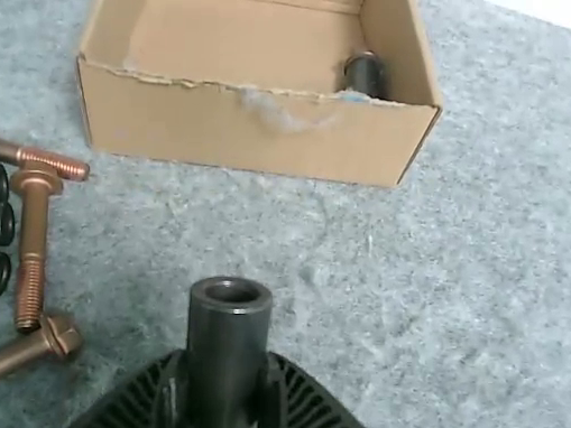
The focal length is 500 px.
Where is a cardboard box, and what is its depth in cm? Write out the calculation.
Location: (222, 83)
Edge pixels: (82, 92), (439, 92)
Apparent size = 439 - 82 = 357 px
Physical size ~ 15.5 cm
Depth = focal length * physical size / apparent size = 500 * 15.5 / 357 = 21.7 cm
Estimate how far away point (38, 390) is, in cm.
17.9
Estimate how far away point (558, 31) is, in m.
0.366
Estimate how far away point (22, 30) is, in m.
0.282
